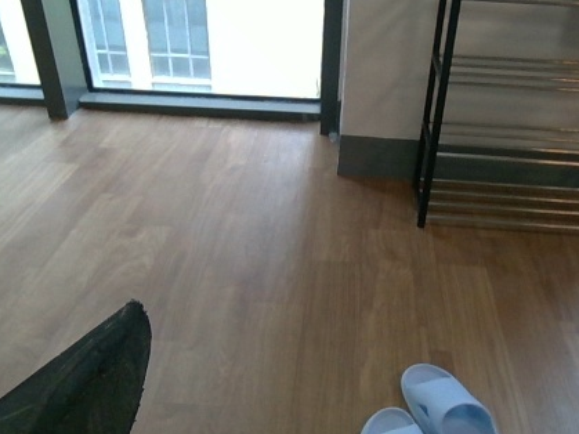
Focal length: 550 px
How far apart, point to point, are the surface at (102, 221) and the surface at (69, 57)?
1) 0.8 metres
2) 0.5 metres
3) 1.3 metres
1
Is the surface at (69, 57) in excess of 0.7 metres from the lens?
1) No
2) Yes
2
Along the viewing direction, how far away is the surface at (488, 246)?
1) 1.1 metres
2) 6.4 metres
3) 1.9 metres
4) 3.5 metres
1
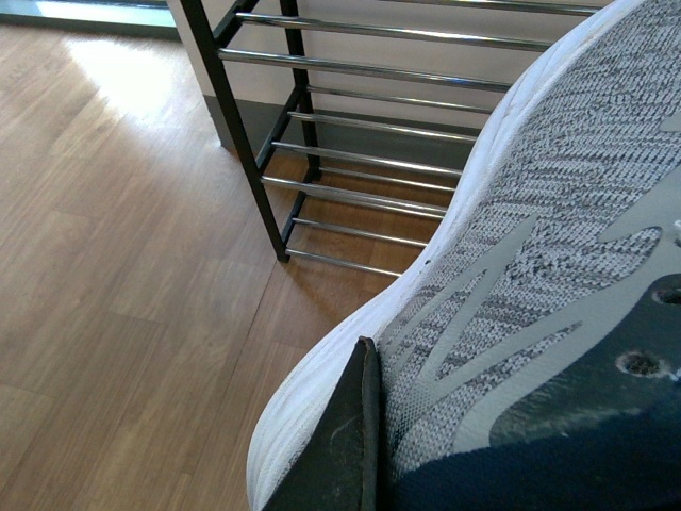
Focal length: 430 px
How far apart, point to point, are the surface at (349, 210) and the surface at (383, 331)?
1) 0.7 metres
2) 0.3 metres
1
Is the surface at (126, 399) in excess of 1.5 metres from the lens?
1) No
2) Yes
1
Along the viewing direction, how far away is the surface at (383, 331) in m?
0.1 metres.
